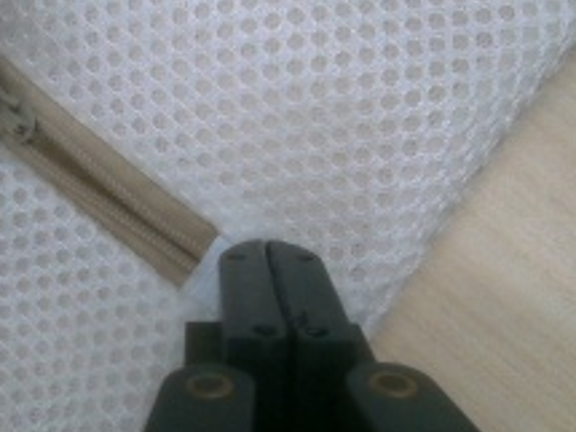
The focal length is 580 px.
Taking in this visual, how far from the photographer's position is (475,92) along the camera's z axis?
115 millimetres

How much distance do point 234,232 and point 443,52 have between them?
0.052 m

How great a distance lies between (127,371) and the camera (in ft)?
0.362

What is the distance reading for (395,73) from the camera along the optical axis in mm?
115

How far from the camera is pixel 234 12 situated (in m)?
0.118

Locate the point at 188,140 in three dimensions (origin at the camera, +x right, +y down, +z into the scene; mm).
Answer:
(-20, -15, 116)

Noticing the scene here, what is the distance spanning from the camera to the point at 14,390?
0.112 m

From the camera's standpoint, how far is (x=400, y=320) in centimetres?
11.5

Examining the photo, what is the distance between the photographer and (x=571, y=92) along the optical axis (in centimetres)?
11.8

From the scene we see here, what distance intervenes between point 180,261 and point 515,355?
6.6 centimetres

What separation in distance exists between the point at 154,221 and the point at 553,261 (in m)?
0.076

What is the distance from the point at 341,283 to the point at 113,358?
4.8cm

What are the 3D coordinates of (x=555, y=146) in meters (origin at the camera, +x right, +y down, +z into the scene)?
(0.049, -0.013, 0.117)

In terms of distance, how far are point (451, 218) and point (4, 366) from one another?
0.095 m

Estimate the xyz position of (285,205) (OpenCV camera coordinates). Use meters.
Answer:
(-0.001, -0.002, 0.115)

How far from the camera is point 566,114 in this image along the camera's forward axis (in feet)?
0.386

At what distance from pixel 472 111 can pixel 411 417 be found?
0.071 m

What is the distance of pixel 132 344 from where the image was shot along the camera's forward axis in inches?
4.43
